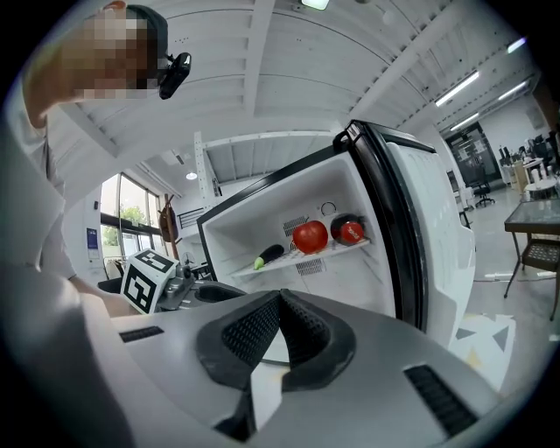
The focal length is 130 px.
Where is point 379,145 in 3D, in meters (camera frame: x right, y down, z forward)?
(0.132, -0.105, 0.136)

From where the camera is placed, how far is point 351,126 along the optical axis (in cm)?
15.0

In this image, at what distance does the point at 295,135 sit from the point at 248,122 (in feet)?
3.354

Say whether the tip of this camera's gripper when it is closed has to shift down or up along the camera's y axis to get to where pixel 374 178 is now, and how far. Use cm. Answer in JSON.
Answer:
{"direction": "up", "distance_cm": 11.8}

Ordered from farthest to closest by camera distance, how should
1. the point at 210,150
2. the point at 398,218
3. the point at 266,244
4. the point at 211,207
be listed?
the point at 210,150 → the point at 211,207 → the point at 266,244 → the point at 398,218

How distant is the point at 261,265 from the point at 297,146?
1136mm

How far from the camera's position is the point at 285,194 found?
0.974 ft

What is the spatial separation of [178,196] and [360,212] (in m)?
7.499

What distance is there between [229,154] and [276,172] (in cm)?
89.0

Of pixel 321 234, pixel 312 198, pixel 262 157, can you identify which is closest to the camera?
pixel 321 234

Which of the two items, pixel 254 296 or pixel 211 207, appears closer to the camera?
pixel 254 296

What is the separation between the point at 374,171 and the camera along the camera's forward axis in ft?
0.491

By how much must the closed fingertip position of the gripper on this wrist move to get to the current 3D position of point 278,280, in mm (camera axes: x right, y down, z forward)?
(1, 156, 368)

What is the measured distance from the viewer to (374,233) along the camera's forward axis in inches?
7.32

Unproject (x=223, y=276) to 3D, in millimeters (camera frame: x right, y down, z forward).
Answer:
(-154, 142, 329)

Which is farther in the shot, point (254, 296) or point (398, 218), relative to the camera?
point (398, 218)

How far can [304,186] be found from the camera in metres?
0.278

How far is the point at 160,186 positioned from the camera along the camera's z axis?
437.1 centimetres

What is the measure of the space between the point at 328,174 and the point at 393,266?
7.77 inches

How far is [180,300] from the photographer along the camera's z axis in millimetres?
143

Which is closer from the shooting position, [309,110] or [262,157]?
[262,157]

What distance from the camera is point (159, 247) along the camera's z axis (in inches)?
167.18

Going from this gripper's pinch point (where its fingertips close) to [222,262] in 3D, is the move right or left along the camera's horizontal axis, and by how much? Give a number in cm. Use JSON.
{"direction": "left", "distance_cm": 15.3}

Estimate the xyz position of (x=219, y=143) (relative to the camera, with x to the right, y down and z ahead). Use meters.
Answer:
(-0.406, -0.538, 0.753)

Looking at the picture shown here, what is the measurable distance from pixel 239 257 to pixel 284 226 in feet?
0.608

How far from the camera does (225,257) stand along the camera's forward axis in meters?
0.355

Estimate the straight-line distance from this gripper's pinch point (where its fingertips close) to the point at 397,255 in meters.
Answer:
0.175
